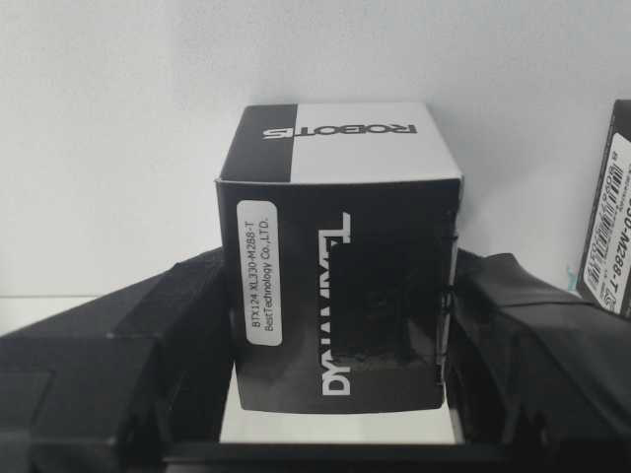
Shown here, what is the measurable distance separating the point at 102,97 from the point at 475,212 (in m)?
0.11

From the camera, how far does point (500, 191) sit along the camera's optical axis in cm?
18.1

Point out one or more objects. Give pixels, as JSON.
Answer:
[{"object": "small black cuboid box", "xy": [340, 286]}]

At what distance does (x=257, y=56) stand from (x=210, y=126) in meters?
0.02

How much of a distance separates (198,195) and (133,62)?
0.04m

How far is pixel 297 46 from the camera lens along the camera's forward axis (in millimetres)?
163

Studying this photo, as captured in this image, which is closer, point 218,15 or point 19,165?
point 218,15

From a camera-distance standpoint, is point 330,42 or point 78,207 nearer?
point 330,42

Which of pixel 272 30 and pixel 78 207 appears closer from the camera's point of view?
pixel 272 30

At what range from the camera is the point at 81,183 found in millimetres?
183

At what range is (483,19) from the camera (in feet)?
0.52

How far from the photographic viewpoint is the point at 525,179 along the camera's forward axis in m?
0.18

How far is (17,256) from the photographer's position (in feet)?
0.64

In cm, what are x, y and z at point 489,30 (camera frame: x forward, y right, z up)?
(15.9, 4.4, 5.4)

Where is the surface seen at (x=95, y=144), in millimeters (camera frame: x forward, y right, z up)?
(177, -60, 28)

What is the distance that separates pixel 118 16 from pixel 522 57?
0.10 m

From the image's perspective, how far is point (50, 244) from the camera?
193 millimetres

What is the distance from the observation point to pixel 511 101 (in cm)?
16.8
